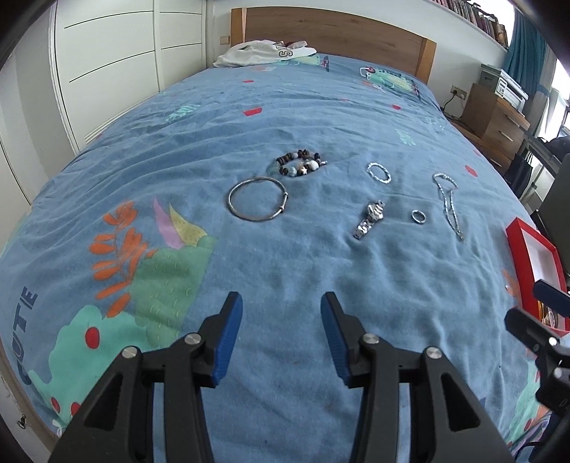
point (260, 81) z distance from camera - 65.9 centimeters
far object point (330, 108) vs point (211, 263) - point (330, 108)
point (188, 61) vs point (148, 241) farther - point (188, 61)
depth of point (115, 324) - 14.3 centimeters
